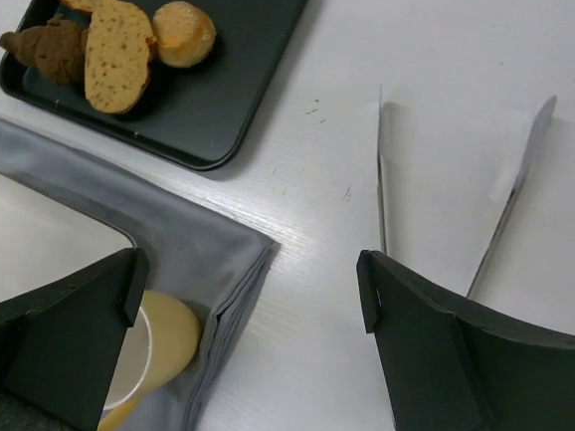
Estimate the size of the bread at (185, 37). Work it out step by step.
True size: about 6.4 cm
Edge pixels: (179, 1), (191, 66)
Apparent size = sqrt((191 - 179)^2 + (66 - 1)^2) = 66 px
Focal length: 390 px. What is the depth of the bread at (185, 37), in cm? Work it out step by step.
Distance = focal length * true size / apparent size = 390 * 6.4 / 66 = 37.8 cm
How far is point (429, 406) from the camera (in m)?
0.09
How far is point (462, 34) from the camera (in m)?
0.34
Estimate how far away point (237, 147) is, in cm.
35.8
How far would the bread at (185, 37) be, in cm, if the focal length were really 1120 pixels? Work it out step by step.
Distance = focal length * true size / apparent size = 1120 * 6.4 / 66 = 108.6 cm
